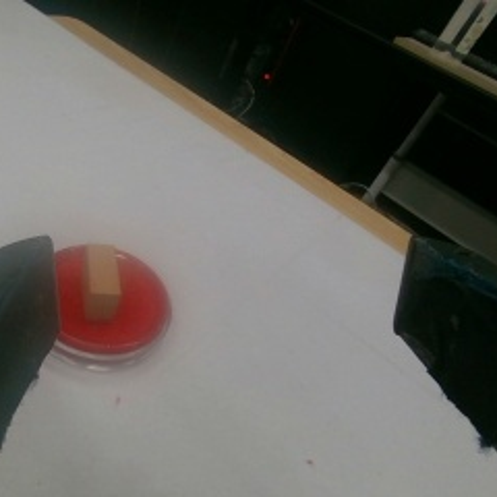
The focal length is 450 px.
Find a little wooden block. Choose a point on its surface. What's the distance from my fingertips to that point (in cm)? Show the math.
Where the fingertips would meet: at (227, 274), depth ≈ 11.2 cm
Little wooden block: at (102, 286), depth ≈ 21.7 cm
Forward = object depth - fingertip depth = 21.7 - 11.2 = 10.5 cm
Right of the fingertips ≈ -5.2 cm
Down from the fingertips ≈ 1.2 cm
Straight-line distance = sqrt(forward^2 + right^2 + down^2) = sqrt(10.5^2 + (-5.2)^2 + 1.2^2) = 11.8 cm
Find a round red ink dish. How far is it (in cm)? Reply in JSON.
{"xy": [108, 344], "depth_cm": 22.1}
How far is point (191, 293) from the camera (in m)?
0.290
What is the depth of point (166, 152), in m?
0.420
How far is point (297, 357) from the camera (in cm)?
27.9
